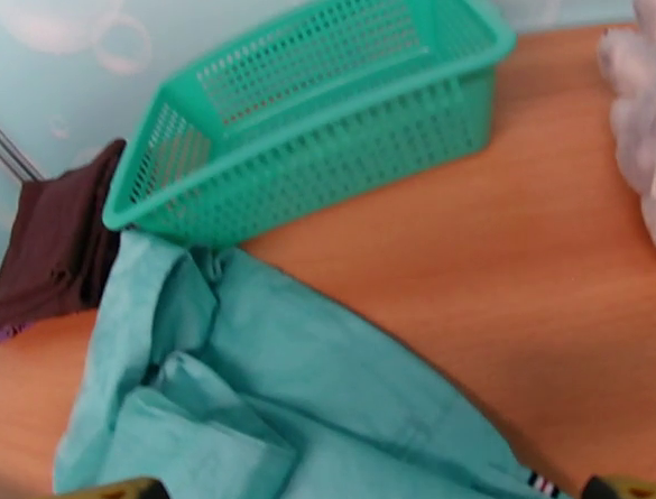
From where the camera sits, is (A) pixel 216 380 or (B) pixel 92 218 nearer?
(A) pixel 216 380

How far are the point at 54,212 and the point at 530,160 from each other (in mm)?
554

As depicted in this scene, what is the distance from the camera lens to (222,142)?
21.71 inches

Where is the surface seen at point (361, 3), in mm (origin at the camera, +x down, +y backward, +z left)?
(-273, -471, -30)

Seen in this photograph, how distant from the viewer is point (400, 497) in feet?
0.719

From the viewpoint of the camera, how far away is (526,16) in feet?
1.543

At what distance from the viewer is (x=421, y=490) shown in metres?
0.219

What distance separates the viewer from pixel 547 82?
0.387 metres

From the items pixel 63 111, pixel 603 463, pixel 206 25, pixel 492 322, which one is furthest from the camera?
pixel 63 111

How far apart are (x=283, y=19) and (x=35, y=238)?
437mm

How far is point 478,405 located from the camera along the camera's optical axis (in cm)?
25.0

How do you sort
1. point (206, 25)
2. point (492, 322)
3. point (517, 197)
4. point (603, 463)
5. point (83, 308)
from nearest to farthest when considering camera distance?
point (603, 463)
point (492, 322)
point (517, 197)
point (83, 308)
point (206, 25)

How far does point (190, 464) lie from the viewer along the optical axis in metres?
0.229

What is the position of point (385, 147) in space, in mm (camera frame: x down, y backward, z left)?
(-76, -346, -42)

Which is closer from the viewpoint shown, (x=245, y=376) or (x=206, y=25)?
(x=245, y=376)

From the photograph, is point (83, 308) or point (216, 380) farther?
point (83, 308)

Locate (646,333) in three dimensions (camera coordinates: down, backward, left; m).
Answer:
(0.047, -0.225, -0.184)

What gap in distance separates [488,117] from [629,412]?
0.232 metres

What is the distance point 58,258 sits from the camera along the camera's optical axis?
0.449 m

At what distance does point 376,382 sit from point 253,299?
0.427 ft

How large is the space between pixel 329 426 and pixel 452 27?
14.27 inches

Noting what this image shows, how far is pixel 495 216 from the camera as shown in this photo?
1.061ft

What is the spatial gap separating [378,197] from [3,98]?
0.725m
